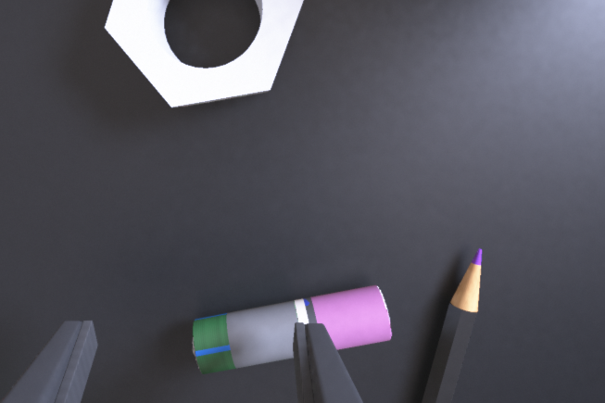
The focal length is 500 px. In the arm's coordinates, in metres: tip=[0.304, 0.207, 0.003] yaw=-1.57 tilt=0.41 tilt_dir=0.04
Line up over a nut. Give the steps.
Nut: pixel (146, 25)
Going straight down, the gripper lands at: (206, 285)
Offset right in the image ~ -0.011 m
Offset up in the image ~ 0.066 m
Image right, in the arm's axes = (cos(yaw), sin(yaw)) = (cos(-1.57), sin(-1.57)) = (0.001, -1.000)
Image up, in the arm's axes = (-sin(yaw), cos(yaw)) = (1.000, 0.001)
Move = offset right * image right + offset up * image up = -0.011 * (0.001, -1.000) + 0.066 * (1.000, 0.001) = (0.066, 0.011) m
Goal = tip + move = (0.304, 0.207) + (0.066, 0.011) = (0.370, 0.218) m
Length of the move = sqrt(0.066**2 + 0.011**2) = 0.067 m
Lined up to begin with (within 0.02 m)? 0.067 >= 0.02, so no
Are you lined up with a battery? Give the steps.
Battery: pixel (276, 328)
Going straight down, the gripper lands at: (206, 285)
Offset right in the image ~ 0.019 m
Offset up in the image ~ -0.006 m
Image right, in the arm's axes = (cos(yaw), sin(yaw)) = (cos(-1.57), sin(-1.57)) = (0.001, -1.000)
Image up, in the arm's axes = (-sin(yaw), cos(yaw)) = (1.000, 0.001)
Move = offset right * image right + offset up * image up = 0.019 * (0.001, -1.000) + (-0.006) * (1.000, 0.001) = (-0.006, -0.019) m
Goal = tip + move = (0.304, 0.207) + (-0.006, -0.019) = (0.298, 0.188) m
Length of the move = sqrt((-0.006)**2 + (-0.019)**2) = 0.01992 m
Lined up (within 0.02 m)? 0.01992 < 0.02, so yes
